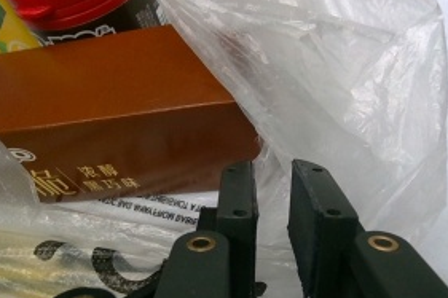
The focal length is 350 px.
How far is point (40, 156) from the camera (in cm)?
13.2
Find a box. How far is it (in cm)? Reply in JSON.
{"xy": [118, 121], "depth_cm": 11.9}
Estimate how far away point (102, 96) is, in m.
0.12
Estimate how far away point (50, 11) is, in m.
0.14
